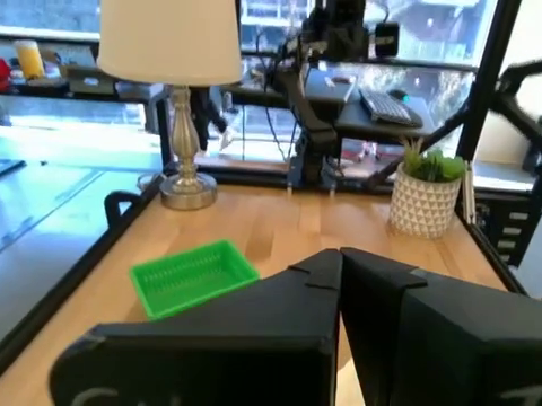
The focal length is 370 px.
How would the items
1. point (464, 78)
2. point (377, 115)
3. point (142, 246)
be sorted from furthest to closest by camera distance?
point (464, 78), point (377, 115), point (142, 246)

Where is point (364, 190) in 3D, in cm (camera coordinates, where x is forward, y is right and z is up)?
(93.5, 24.4, 3.4)

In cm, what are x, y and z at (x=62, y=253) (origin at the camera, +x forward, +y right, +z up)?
(197.7, -107.1, -26.1)

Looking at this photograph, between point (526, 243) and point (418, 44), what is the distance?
8.116ft

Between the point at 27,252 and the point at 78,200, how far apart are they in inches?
22.83

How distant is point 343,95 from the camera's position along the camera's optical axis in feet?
4.144

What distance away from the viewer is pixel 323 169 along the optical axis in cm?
96.1

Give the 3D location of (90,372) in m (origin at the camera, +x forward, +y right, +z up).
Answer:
(0.044, -0.021, -0.020)

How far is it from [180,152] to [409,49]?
108.23 inches

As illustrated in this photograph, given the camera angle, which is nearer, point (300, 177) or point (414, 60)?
point (300, 177)

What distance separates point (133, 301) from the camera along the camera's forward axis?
564 mm

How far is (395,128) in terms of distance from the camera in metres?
1.258

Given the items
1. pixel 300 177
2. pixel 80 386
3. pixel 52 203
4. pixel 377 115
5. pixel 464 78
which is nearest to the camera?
pixel 80 386

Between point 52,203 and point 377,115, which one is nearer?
point 377,115

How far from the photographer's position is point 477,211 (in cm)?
91.7

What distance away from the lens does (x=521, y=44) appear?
2.629 meters

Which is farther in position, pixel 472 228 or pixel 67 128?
pixel 67 128

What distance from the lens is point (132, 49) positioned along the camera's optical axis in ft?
2.156

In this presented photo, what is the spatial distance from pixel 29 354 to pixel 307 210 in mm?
560

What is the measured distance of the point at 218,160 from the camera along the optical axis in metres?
1.062

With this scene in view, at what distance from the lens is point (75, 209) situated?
2384 mm

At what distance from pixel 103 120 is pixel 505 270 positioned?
3309 mm

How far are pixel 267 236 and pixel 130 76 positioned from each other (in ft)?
1.259
